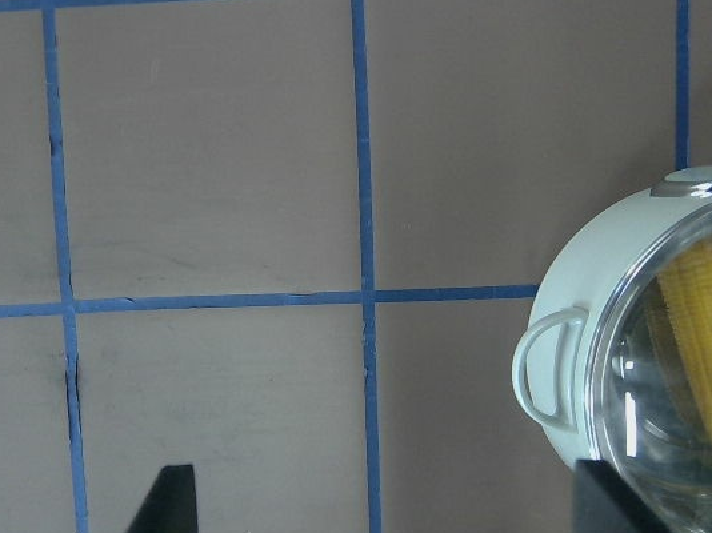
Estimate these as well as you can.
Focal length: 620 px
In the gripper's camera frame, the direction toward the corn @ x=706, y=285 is up.
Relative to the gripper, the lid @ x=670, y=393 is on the right.
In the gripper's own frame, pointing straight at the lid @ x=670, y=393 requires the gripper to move down.
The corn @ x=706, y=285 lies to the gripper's right.
